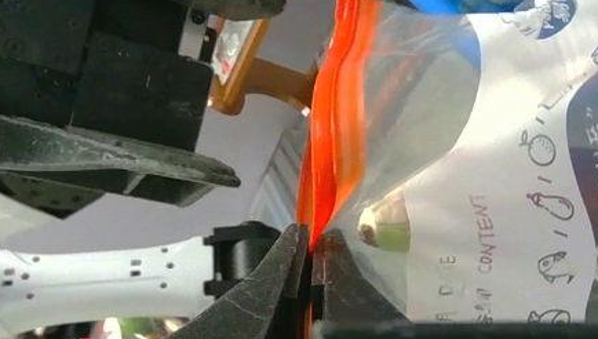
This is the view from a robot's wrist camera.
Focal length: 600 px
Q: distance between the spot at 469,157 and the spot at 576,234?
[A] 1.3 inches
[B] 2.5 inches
[A]
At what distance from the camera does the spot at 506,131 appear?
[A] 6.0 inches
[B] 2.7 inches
[A]
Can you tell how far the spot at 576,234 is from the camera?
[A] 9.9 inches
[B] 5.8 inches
[B]
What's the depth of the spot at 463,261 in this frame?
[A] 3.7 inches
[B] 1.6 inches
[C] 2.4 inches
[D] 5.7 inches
[D]
